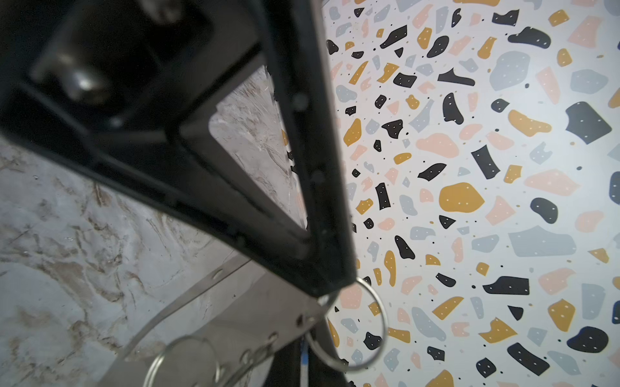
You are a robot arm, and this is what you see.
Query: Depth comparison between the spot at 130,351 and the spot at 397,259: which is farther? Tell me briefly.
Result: The spot at 397,259 is further.
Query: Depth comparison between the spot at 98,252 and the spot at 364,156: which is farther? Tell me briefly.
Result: The spot at 364,156 is further.
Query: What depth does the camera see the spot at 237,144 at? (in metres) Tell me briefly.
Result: About 0.458m from the camera.
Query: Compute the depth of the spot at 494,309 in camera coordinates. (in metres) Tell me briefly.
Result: It's roughly 0.363m from the lens.
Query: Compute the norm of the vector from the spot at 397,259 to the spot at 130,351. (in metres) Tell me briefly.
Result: I'd say 0.438m.
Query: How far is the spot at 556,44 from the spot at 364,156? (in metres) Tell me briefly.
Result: That's roughly 0.339m.
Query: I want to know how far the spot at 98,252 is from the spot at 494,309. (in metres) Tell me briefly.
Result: Around 0.567m.
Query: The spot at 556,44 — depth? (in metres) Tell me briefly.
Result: I'd say 0.345m.
